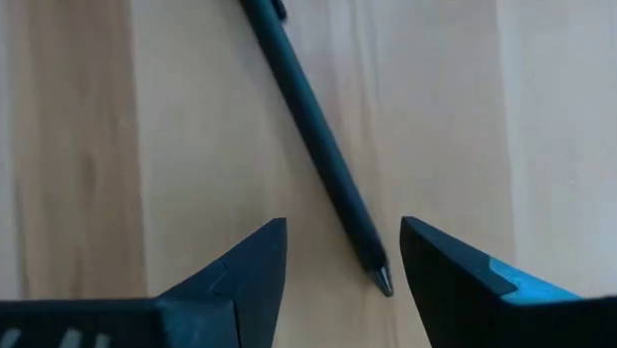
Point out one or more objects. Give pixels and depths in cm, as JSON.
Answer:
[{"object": "black pen", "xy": [316, 134], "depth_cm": 11.4}]

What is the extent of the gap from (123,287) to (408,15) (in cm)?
14.2

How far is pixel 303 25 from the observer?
0.389 feet

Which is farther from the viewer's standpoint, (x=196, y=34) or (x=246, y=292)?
(x=196, y=34)

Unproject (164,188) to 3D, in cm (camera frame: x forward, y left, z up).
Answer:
(11.7, 5.1, -0.5)

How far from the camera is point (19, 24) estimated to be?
11.7 centimetres

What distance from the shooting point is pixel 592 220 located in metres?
0.119

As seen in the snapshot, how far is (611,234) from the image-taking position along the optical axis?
4.69 inches

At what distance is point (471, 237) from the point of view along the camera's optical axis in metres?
0.118

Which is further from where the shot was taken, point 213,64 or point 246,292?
point 213,64

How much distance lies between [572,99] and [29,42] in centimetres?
20.0

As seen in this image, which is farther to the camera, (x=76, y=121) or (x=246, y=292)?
(x=76, y=121)

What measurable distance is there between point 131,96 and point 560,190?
0.162 metres

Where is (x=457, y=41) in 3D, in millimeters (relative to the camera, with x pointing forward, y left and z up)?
(119, -56, 49)

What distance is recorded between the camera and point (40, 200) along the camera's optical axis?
11.6 centimetres

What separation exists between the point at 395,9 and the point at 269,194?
0.082 m

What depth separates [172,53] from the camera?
0.386 feet

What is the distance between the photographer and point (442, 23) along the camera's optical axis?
0.119 m
